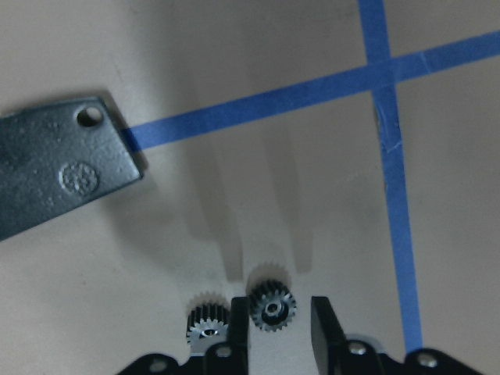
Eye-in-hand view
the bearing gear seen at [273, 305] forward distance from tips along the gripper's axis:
1.4 centimetres
